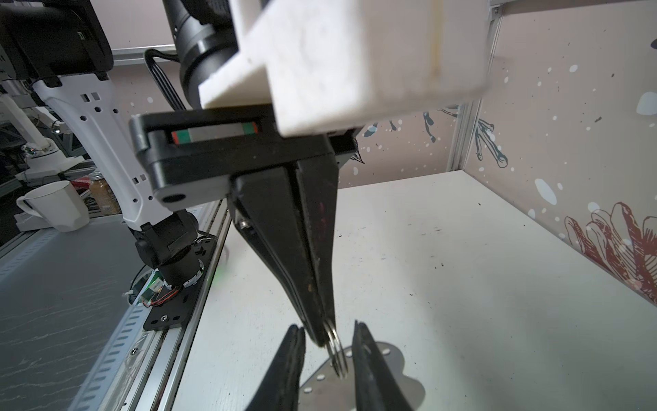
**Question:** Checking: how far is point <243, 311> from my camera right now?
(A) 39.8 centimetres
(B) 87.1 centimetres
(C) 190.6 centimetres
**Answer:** (A)

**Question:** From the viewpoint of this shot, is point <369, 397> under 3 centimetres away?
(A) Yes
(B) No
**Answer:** (B)

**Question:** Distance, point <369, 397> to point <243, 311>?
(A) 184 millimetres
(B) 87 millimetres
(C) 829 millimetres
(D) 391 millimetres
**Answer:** (D)

